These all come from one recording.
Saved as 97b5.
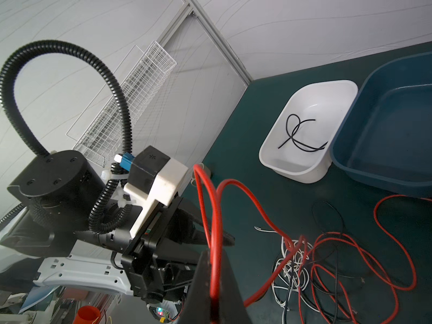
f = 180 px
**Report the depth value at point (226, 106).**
865 mm

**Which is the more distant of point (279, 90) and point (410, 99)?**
point (279, 90)

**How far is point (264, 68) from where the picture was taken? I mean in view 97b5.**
780 mm

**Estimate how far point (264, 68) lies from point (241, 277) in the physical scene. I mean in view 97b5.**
736 mm

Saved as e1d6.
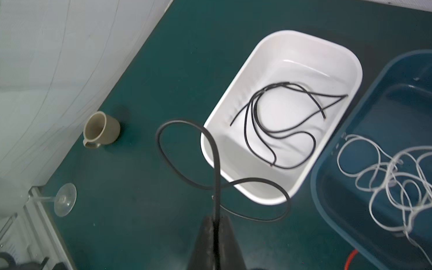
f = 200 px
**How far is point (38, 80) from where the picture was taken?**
429 mm

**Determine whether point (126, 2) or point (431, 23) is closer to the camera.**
point (431, 23)

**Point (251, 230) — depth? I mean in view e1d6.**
323 mm

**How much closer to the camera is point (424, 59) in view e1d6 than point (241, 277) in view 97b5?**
180 mm

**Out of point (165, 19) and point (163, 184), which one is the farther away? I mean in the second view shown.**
point (165, 19)

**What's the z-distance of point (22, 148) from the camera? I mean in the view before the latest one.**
526 mm

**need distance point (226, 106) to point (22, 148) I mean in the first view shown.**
744 mm

